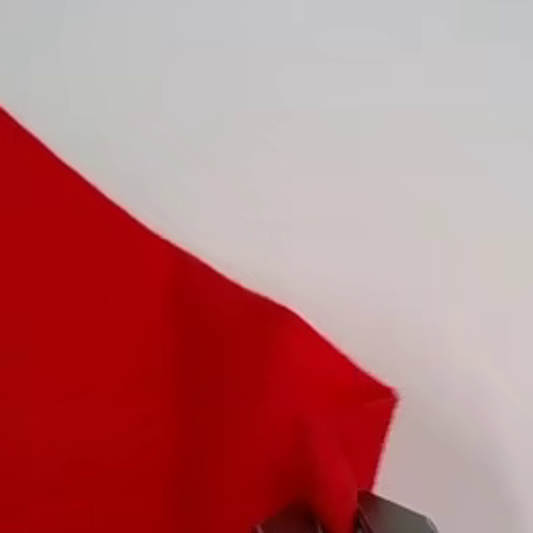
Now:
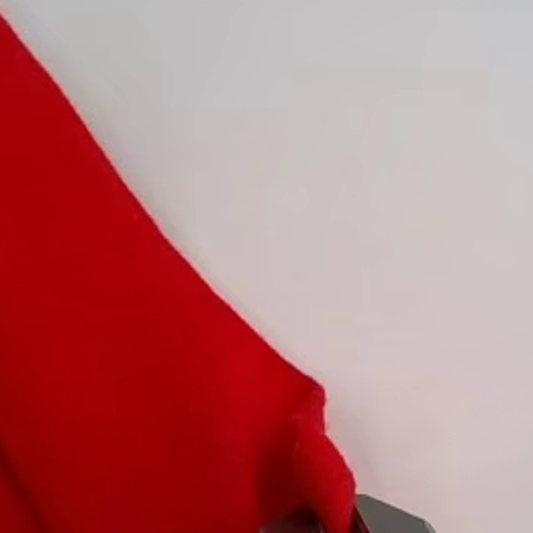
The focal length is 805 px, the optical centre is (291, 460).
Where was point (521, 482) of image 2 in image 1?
out of view
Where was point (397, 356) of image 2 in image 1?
out of view
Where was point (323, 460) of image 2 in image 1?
on the gripper
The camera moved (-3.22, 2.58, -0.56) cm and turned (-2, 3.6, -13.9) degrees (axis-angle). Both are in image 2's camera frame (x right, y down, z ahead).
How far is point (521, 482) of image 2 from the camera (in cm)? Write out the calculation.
Same point in image 1: out of view, so can't triangulate
Depth ≈ 11.9 cm
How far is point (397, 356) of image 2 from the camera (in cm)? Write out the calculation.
Same point in image 1: out of view, so can't triangulate
Depth ≈ 12.8 cm
